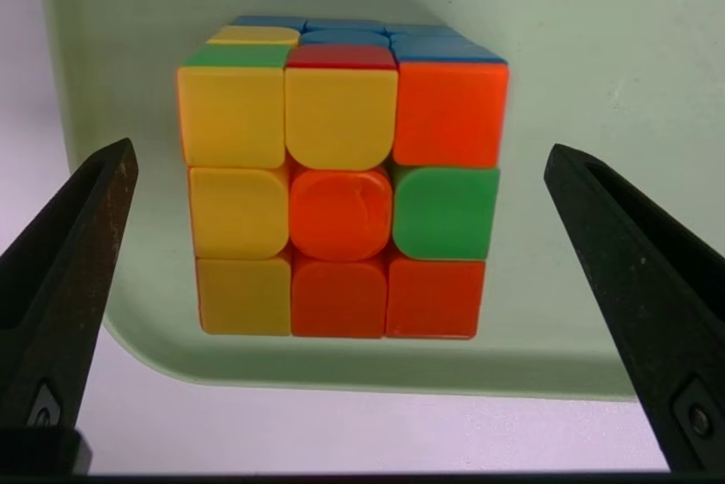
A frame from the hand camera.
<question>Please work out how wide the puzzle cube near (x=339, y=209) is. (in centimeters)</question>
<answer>1.8 cm.</answer>
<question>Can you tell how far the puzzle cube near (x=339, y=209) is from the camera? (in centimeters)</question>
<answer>10.1 cm.</answer>
